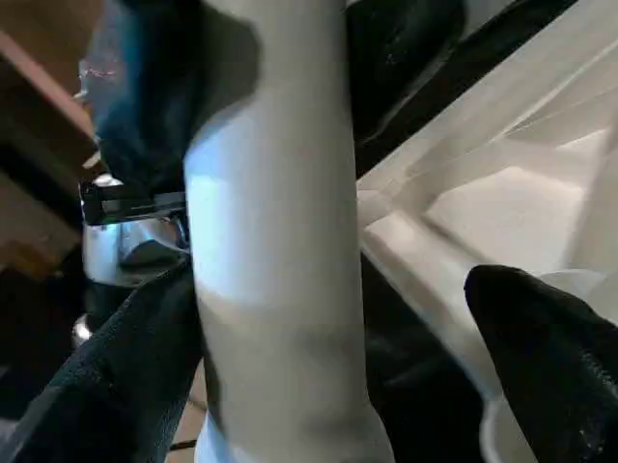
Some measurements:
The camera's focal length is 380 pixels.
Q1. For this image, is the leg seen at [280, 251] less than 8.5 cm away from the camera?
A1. Yes

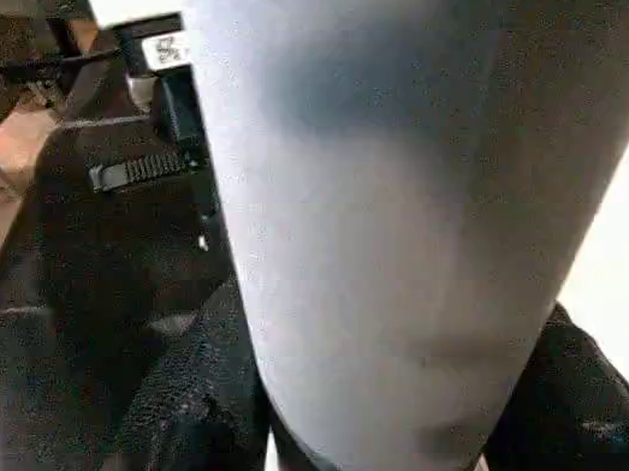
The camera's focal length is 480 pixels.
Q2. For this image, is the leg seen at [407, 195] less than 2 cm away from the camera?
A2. No

